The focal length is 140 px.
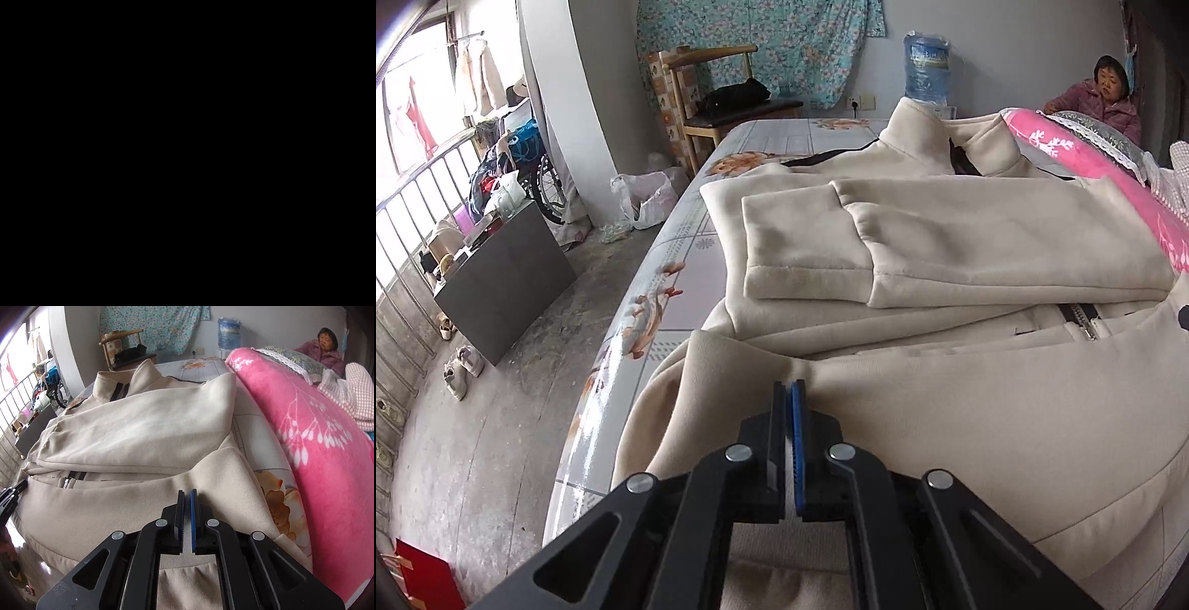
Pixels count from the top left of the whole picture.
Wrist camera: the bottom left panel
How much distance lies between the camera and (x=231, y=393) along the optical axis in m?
0.190

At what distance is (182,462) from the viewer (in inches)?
5.33

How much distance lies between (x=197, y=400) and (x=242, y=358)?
14.33 inches

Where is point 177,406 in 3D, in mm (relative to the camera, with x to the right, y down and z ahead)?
(-20, -79, 201)

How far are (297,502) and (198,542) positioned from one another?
11.1cm

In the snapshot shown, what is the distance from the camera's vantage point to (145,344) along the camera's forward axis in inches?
48.77

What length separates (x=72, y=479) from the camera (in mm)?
150

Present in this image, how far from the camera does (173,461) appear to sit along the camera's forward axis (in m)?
0.137

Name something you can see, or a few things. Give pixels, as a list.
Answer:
- pink blanket (316, 436)

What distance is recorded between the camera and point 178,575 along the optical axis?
85mm

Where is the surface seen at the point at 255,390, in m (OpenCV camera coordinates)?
(0.149, -0.161, 0.281)

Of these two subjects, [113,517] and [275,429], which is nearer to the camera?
[113,517]

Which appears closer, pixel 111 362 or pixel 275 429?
pixel 275 429

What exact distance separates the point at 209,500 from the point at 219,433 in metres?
0.072

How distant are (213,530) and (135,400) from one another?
0.240 metres

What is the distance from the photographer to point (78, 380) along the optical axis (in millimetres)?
1020

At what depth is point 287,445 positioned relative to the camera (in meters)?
0.180

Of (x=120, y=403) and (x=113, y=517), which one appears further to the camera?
(x=120, y=403)
